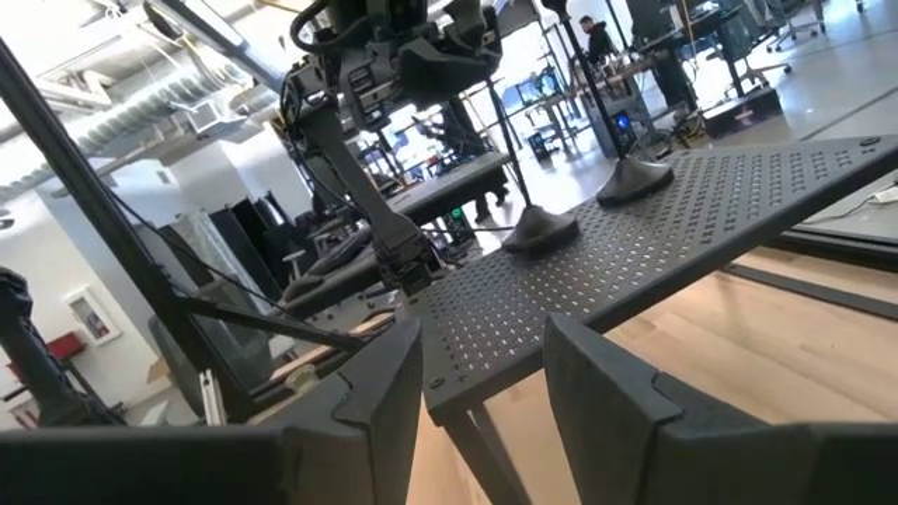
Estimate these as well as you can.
If you kept only the pixel columns with index above width / 2, would the perforated black block @ column 655, row 243 still be visible?
(A) yes (B) no
A
When listing objects in order starting from the image's right edge, does the perforated black block @ column 655, row 243 come after or before the gripper?
(A) before (B) after
A
